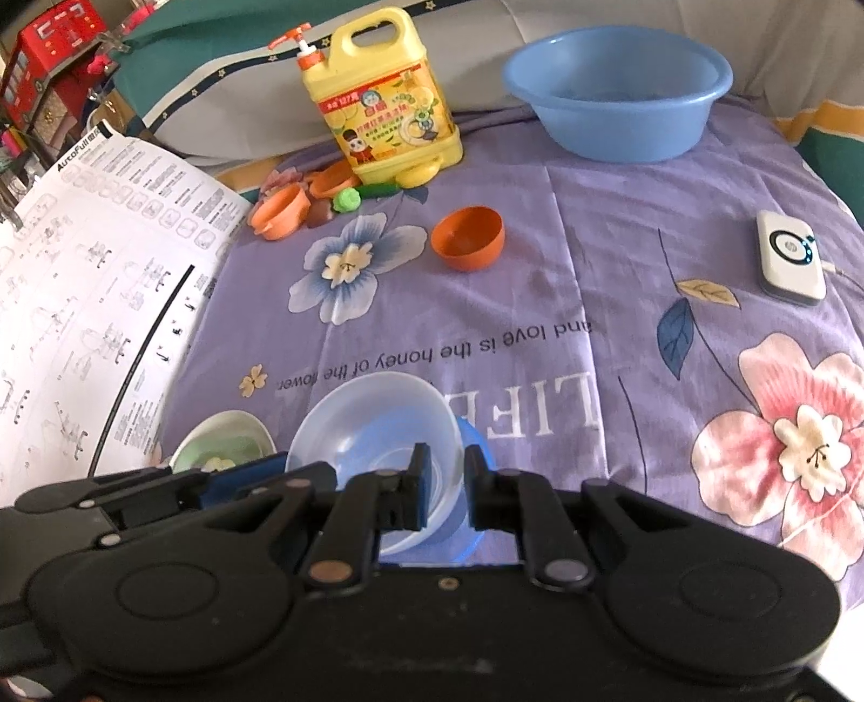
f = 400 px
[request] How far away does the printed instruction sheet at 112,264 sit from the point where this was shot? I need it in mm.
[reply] 466
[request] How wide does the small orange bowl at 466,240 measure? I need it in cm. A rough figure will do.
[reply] 7
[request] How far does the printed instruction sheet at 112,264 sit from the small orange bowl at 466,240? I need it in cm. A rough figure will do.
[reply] 57
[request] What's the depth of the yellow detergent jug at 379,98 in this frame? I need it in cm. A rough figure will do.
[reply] 40
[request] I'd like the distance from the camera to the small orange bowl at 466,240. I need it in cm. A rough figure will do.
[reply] 37
